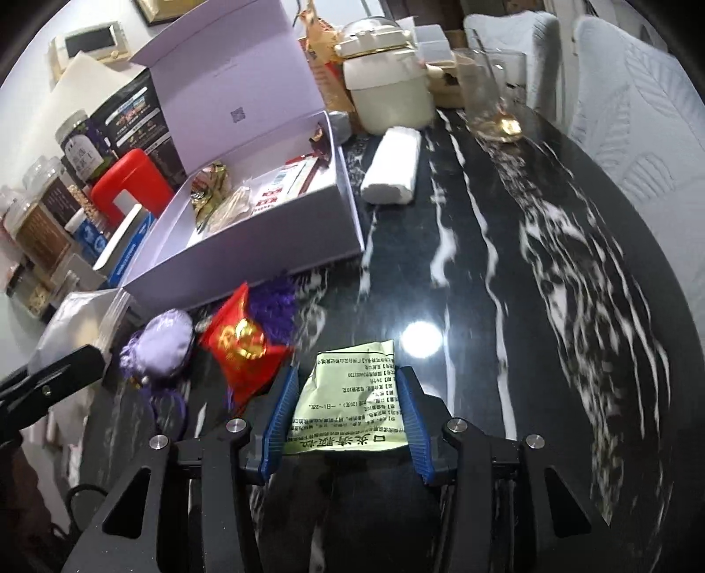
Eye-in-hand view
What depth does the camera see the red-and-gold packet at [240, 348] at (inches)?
The camera is 5.3 in from the red-and-gold packet at [240, 348].

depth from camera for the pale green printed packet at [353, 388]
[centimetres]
About 10.1 cm from the camera.

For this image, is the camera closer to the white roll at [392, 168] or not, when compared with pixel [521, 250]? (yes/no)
no

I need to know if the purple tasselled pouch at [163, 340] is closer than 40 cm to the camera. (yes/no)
yes

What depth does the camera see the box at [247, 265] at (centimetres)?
It's roughly 19.2 cm from the lens.

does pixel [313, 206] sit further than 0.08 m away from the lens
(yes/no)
yes

